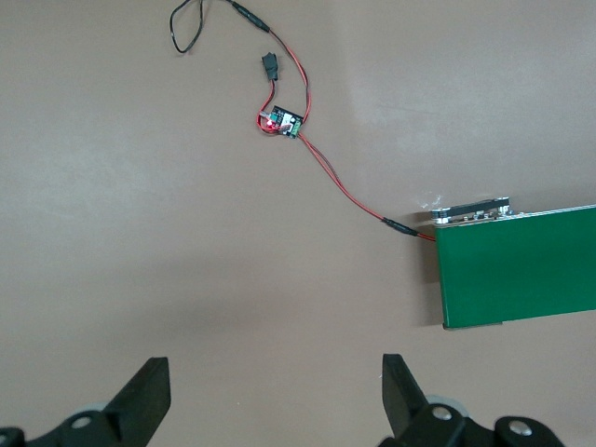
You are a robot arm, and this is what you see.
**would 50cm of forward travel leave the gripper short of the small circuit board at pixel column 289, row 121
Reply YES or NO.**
NO

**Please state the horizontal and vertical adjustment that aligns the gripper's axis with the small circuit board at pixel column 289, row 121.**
left 0.8cm and up 18.9cm

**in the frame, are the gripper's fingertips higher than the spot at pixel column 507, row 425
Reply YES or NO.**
YES

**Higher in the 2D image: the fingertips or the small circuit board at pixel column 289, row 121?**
the small circuit board at pixel column 289, row 121

